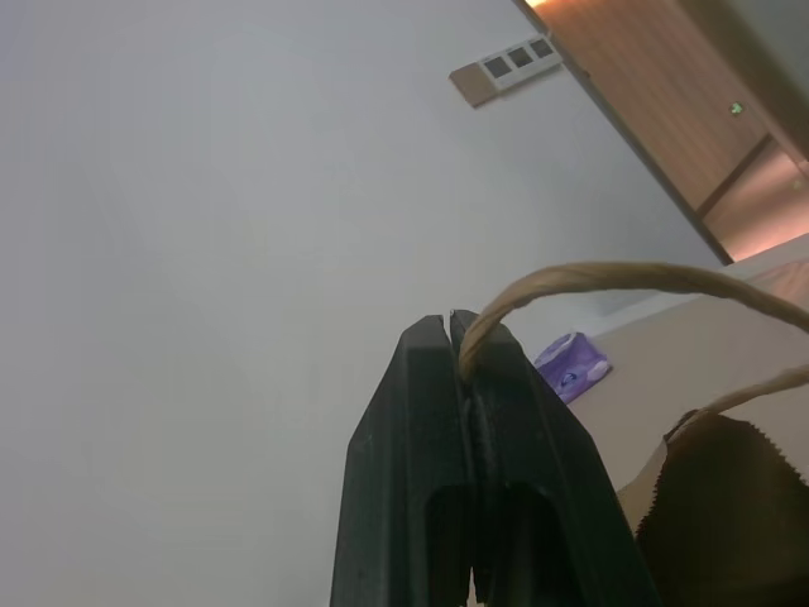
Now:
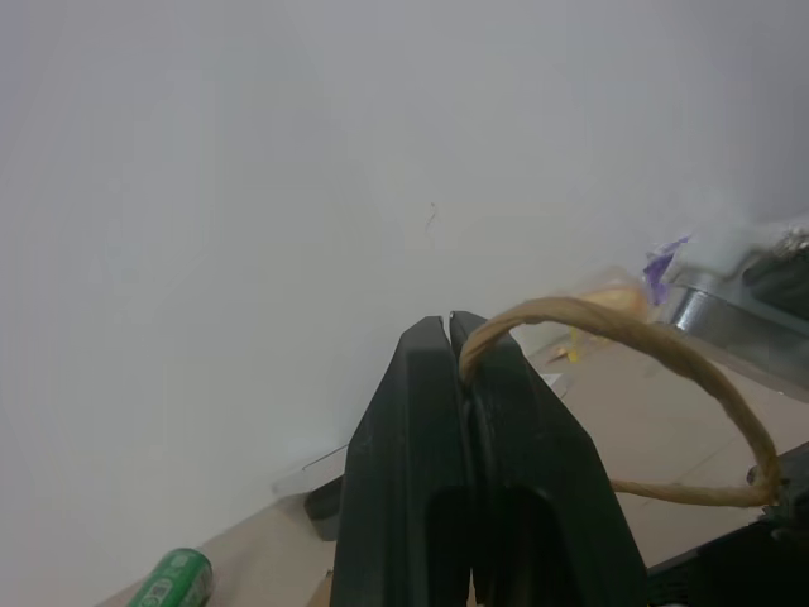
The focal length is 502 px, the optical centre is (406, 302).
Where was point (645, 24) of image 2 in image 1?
[463, 173]
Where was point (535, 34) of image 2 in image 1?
[372, 197]
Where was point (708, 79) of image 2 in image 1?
[528, 206]
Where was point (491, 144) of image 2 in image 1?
[355, 300]
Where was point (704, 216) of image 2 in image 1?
[562, 319]
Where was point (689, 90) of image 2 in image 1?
[516, 217]
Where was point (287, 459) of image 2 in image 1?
out of view
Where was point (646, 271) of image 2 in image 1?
hidden
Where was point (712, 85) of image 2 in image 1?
[532, 210]
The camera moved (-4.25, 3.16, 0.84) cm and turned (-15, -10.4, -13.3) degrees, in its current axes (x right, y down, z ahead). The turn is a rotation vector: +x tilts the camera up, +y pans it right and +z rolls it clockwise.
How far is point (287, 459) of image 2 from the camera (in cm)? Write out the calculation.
Same point in image 1: out of view, so can't triangulate
Depth: about 65.9 cm
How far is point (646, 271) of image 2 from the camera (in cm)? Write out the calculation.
Same point in image 1: hidden, so can't triangulate
Depth: about 72.3 cm
